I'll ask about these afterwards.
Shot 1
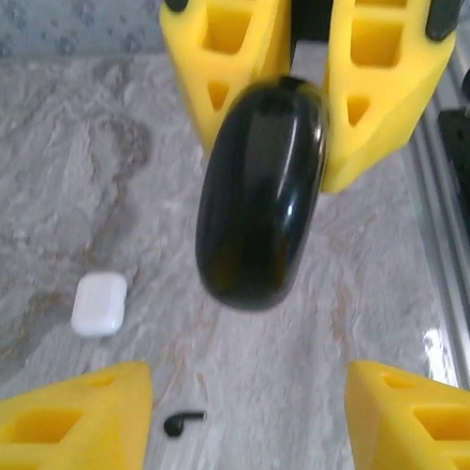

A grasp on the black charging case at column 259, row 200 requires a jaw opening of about 0.020 metres.
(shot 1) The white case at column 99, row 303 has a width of 0.044 metres.
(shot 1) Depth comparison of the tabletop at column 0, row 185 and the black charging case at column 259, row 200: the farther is the tabletop.
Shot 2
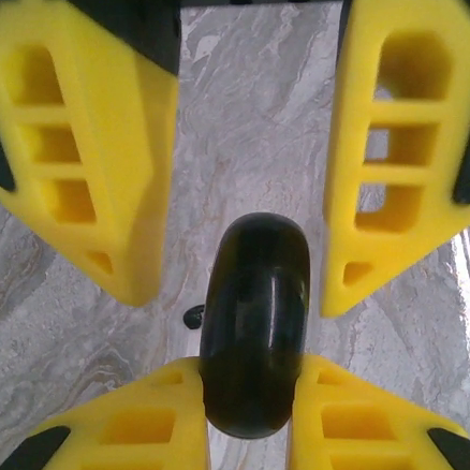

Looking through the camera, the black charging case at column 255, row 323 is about 0.074 metres away.
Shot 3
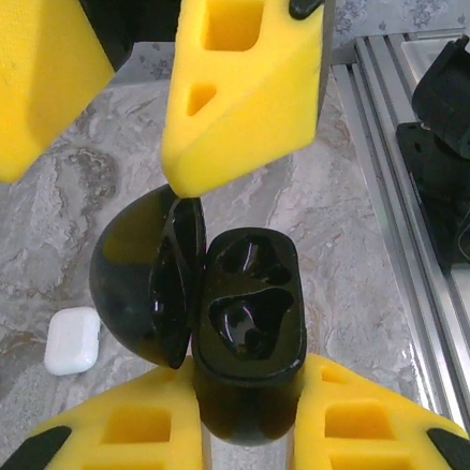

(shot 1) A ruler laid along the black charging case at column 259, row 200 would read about 0.044 metres.
